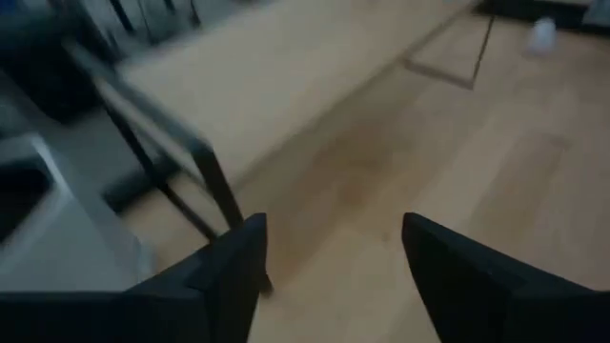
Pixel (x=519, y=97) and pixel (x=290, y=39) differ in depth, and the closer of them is pixel (x=290, y=39).
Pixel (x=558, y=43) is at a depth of 51.2 cm.
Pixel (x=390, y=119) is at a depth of 42.0 cm.
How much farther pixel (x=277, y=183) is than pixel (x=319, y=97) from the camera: 14.2 cm.
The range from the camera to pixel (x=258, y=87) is 23.4 cm.
